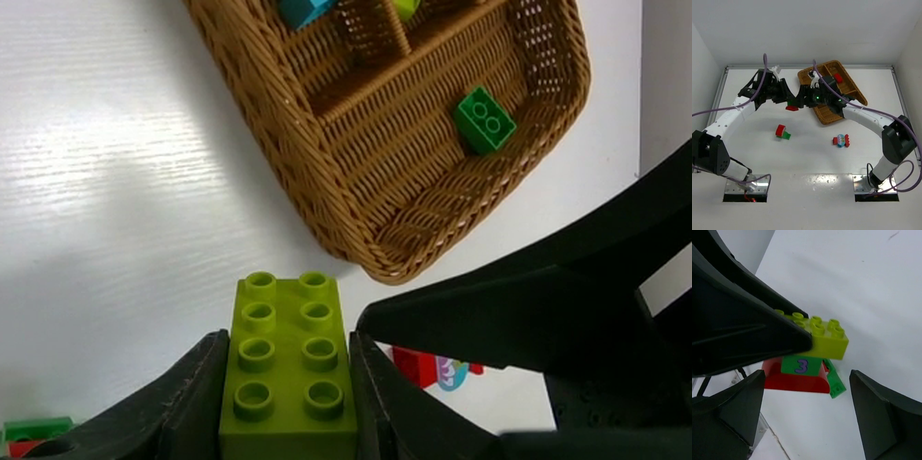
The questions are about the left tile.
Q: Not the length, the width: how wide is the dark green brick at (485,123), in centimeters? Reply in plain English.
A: The real-world width of the dark green brick at (485,123) is close to 5.0 cm.
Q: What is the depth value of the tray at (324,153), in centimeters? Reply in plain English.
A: In this image, the depth of the tray at (324,153) is roughly 31.8 cm.
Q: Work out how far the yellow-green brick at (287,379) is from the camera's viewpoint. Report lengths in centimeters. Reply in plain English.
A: The yellow-green brick at (287,379) has a depth from the camera of 13.1 cm.
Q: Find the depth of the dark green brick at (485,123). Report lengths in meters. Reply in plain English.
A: The dark green brick at (485,123) lies at roughly 0.437 m from the camera.
